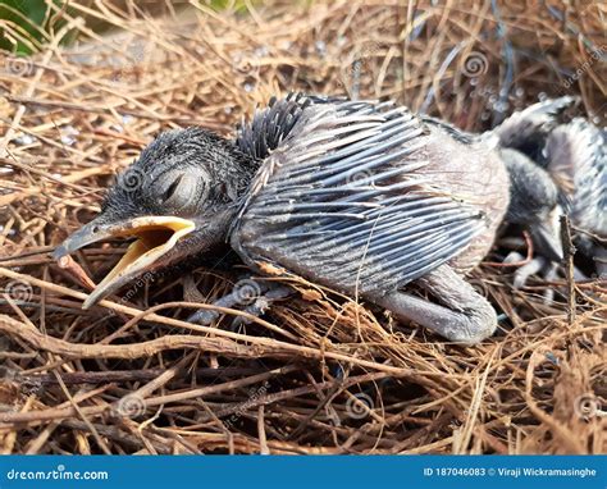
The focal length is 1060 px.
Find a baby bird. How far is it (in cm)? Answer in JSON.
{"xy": [320, 206], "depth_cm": 19.6}
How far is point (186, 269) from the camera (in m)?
0.206
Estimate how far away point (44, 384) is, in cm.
18.9
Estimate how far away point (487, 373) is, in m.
0.189
